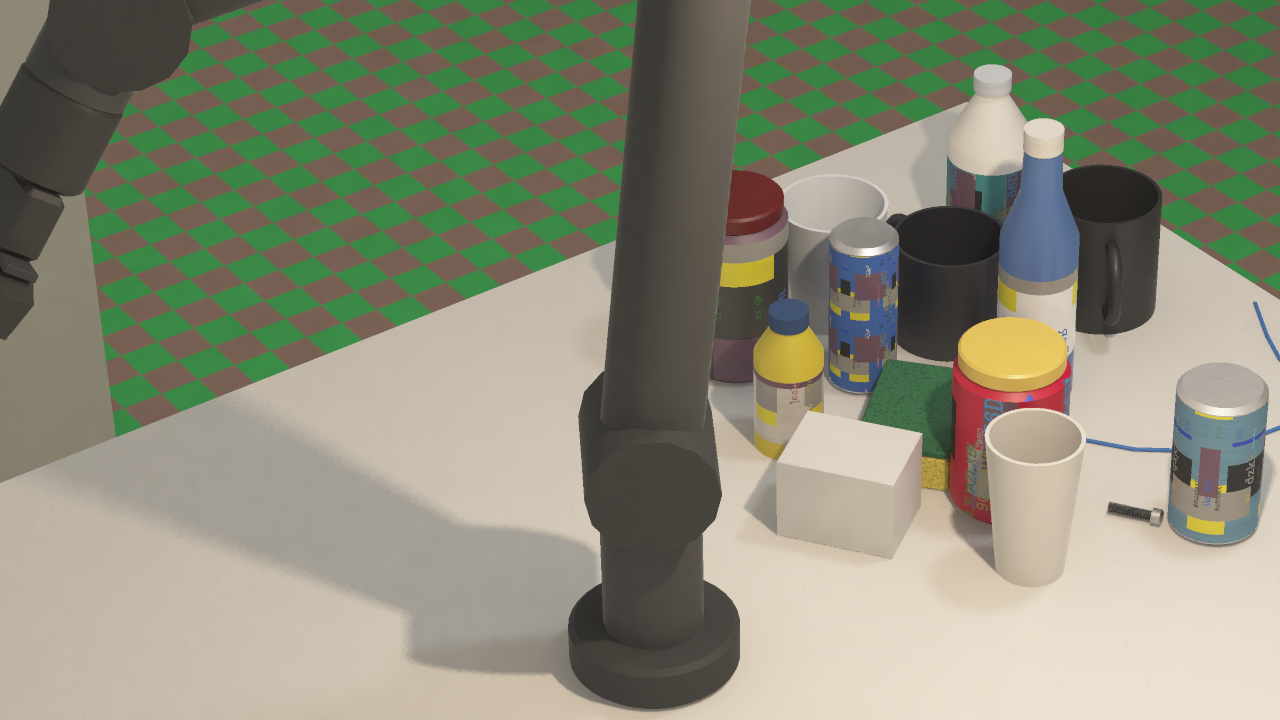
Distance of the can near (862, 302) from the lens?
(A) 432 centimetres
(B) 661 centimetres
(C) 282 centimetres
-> (C) 282 centimetres
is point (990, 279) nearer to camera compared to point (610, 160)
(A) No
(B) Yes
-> (B) Yes
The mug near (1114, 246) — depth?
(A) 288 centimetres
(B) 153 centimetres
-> (A) 288 centimetres
